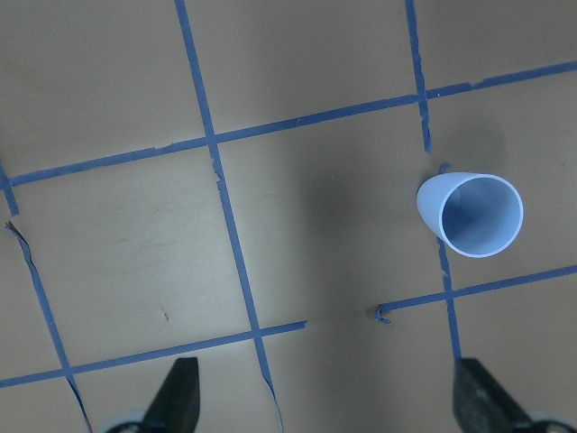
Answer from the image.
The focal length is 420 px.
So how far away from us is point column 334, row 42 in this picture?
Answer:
Around 45 cm.
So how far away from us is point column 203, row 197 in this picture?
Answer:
Around 48 cm.
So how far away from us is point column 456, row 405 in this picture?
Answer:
Around 14 cm.
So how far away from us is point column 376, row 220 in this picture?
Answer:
Around 49 cm.
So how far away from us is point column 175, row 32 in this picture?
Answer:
Around 45 cm.
